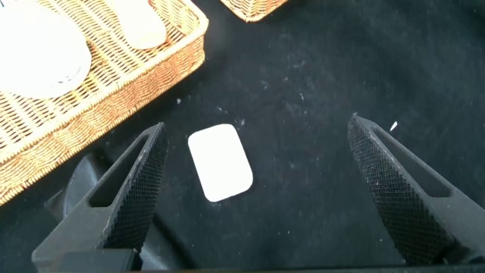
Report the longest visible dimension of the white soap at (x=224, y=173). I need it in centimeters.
8.6

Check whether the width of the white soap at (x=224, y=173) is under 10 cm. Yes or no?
Yes

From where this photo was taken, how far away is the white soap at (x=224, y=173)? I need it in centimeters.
28.2

